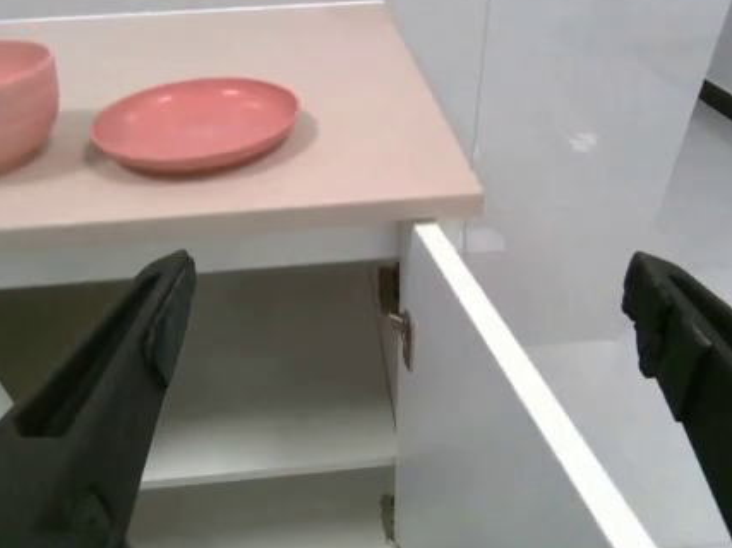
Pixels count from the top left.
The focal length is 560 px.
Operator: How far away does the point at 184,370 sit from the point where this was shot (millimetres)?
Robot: 731 mm
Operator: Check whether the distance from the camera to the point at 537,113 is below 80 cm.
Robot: No
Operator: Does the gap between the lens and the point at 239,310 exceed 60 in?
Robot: No
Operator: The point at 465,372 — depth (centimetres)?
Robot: 33.8 cm
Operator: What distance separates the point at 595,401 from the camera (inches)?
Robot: 44.3 in
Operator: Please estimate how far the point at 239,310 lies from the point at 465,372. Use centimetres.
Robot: 53.1 cm
